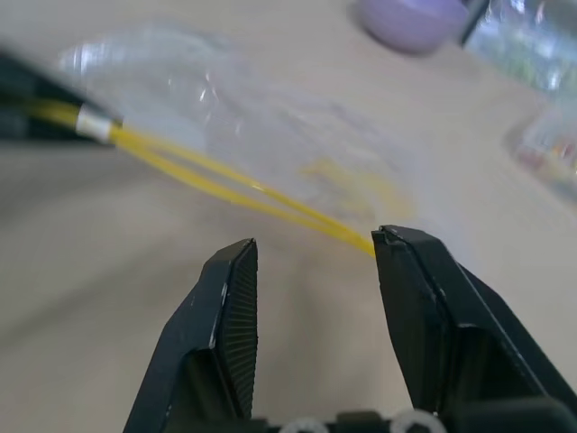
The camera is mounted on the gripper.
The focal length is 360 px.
**Question:** Which object, pixel (x=388, y=295) or pixel (x=166, y=257), has more distance to the camera?
1. pixel (x=388, y=295)
2. pixel (x=166, y=257)
**Answer:** 2. pixel (x=166, y=257)

**Question:** What depth does the camera see pixel (x=463, y=287) at?
1. 6.5 cm
2. 3.0 cm
**Answer:** 1. 6.5 cm

**Question:** Seen from the camera, which is farther off, pixel (x=169, y=345) or pixel (x=518, y=177)?
1. pixel (x=169, y=345)
2. pixel (x=518, y=177)
**Answer:** 2. pixel (x=518, y=177)

**Question:** I'd like to know which is nearer the camera: pixel (x=233, y=293) or pixel (x=315, y=158).
1. pixel (x=233, y=293)
2. pixel (x=315, y=158)
**Answer:** 1. pixel (x=233, y=293)

**Question:** Say how far pixel (x=463, y=287) is from pixel (x=169, y=345).
1. 10.1 cm
2. 5.4 cm
3. 2.9 cm
4. 1.6 cm
**Answer:** 2. 5.4 cm

